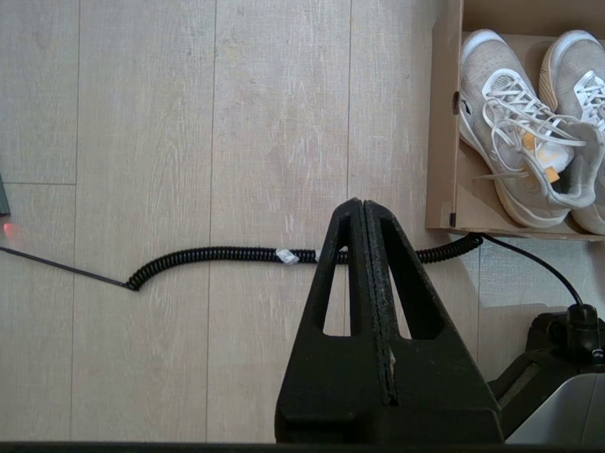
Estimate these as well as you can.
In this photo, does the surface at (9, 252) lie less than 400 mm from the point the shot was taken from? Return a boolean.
false

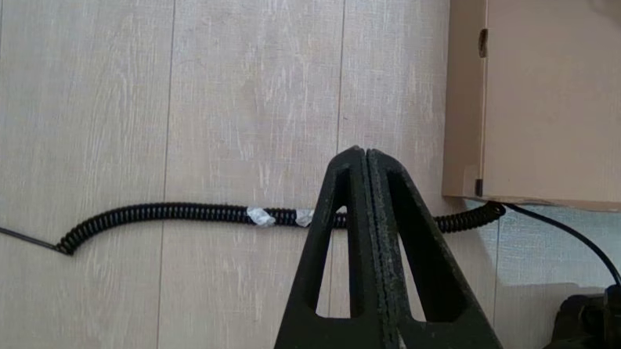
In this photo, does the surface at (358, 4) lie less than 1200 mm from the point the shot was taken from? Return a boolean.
true

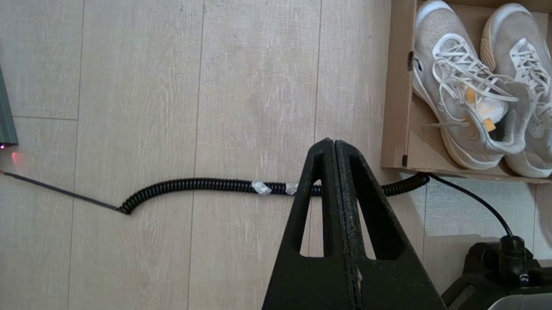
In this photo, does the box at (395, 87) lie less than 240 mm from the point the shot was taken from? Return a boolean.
false

